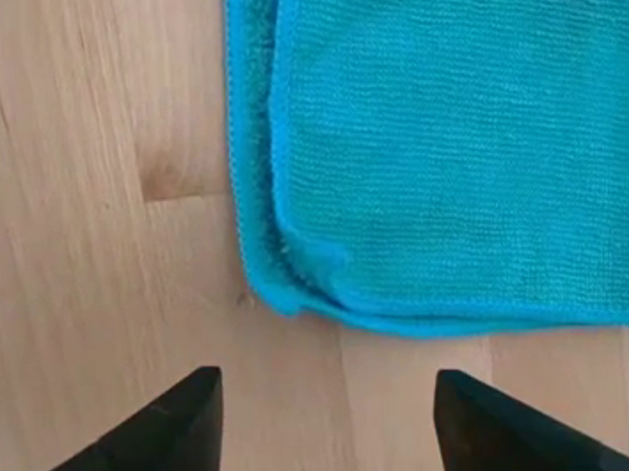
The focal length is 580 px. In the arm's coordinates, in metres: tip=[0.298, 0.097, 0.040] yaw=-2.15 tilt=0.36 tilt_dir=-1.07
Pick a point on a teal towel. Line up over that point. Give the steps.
Teal towel: at (469, 109)
Where the gripper would land: (291, 351)
Gap right in the image ~ 0.052 m
Gap up in the image ~ 0.069 m
Image right, in the arm's axes = (cos(yaw), sin(yaw)) = (cos(-2.15), sin(-2.15)) = (-0.547, -0.837)
Image up, in the arm's axes = (-sin(yaw), cos(yaw)) = (0.837, -0.547)
Move = gap right * image right + gap up * image up = 0.052 * (-0.547, -0.837) + 0.069 * (0.837, -0.547) = (0.029, -0.081) m
Target = tip + move = (0.298, 0.097) + (0.029, -0.081) = (0.327, 0.016) m
Distance to move = sqrt(0.029**2 + (-0.081)**2) = 0.086 m
Lined up to begin with (within 0.02 m)? 0.086 >= 0.02, so no
